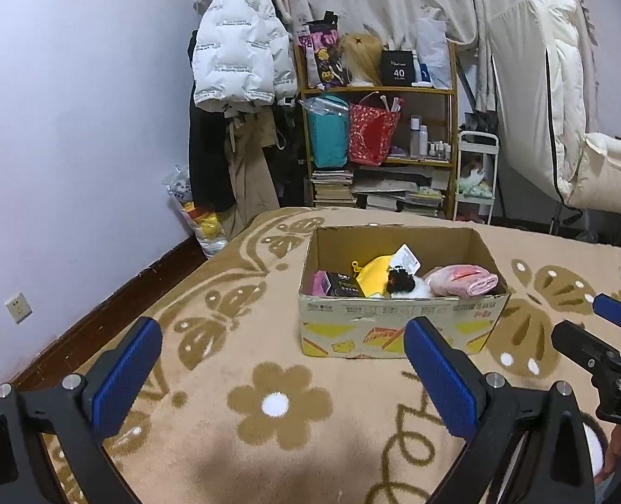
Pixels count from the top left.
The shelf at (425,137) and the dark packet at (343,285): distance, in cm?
112.6 cm.
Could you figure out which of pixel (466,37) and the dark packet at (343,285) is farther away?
Pixel (466,37).
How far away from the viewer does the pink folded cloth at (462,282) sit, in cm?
27.8 cm.
